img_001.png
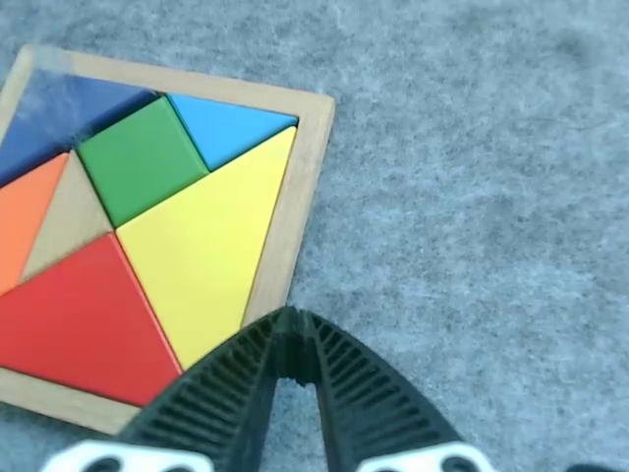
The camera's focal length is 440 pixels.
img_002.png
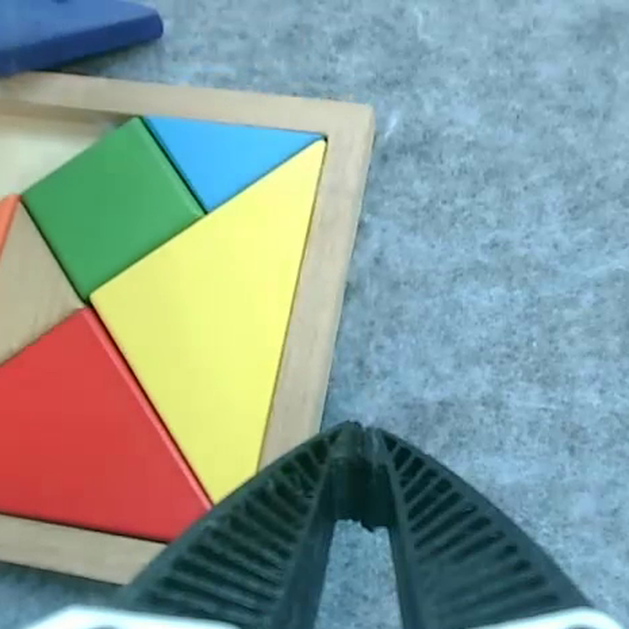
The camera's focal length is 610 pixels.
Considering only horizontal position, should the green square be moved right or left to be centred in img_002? right
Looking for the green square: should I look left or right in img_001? left
